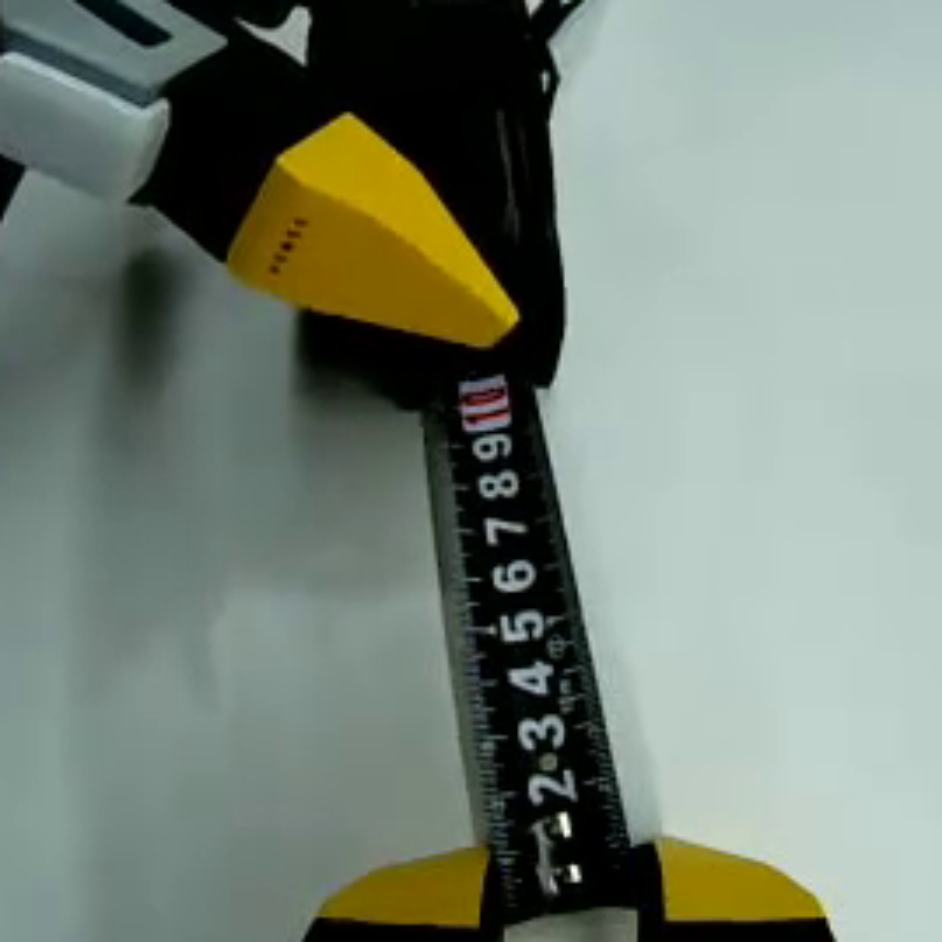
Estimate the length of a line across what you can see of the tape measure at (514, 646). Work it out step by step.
Real span ≈ 2.3 cm
Edge pixels: (454, 659), (584, 633)
Apparent span = sqrt((584 - 454)^2 + (659 - 633)^2) = 133 px
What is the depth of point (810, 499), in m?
0.15
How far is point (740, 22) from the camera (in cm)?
23.9
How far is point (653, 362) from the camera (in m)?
0.17
